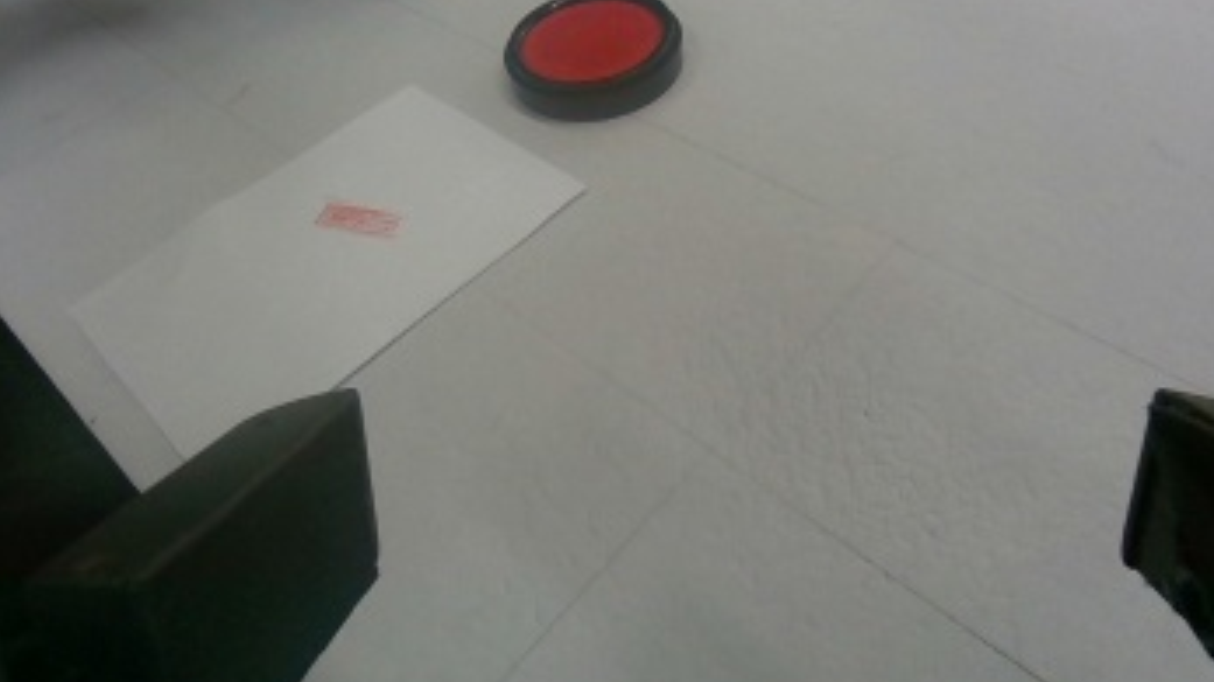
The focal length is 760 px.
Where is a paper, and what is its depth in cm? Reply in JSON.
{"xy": [239, 323], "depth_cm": 24.3}
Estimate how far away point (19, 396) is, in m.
0.288
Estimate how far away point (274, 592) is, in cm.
6.9
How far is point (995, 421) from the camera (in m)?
0.199
